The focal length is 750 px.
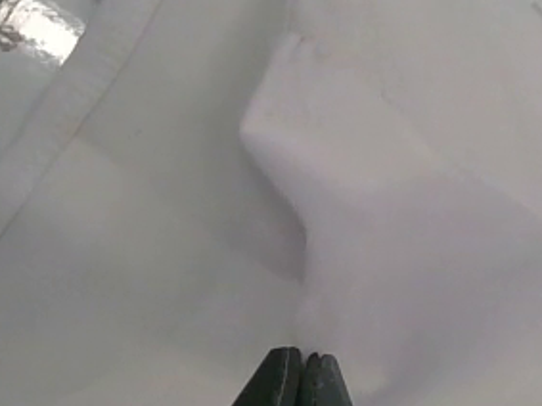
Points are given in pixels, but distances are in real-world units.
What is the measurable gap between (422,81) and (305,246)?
67mm

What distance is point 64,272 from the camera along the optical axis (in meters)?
0.24

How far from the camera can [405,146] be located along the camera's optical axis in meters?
0.24

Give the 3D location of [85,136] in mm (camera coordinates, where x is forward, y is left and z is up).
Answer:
(237, 56, 20)

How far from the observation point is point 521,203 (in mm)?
248

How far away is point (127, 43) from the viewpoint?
23.8 centimetres

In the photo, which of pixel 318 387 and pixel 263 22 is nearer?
pixel 318 387

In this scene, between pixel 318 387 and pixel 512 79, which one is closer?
pixel 318 387

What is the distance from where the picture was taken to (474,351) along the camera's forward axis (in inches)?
9.50

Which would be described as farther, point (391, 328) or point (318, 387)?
point (391, 328)

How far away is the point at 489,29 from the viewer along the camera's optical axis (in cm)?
25.0

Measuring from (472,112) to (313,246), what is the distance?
7.0 centimetres

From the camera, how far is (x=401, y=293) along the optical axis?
242mm

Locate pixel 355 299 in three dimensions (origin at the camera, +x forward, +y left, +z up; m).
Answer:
(0.242, -0.028, -0.032)

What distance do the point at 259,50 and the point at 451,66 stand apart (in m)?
0.06

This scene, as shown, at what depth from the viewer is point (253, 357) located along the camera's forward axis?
0.25 m

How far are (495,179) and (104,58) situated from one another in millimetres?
132

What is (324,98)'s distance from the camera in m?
0.24

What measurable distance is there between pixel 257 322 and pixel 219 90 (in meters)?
0.08

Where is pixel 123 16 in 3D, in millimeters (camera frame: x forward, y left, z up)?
(238, 45, 57)
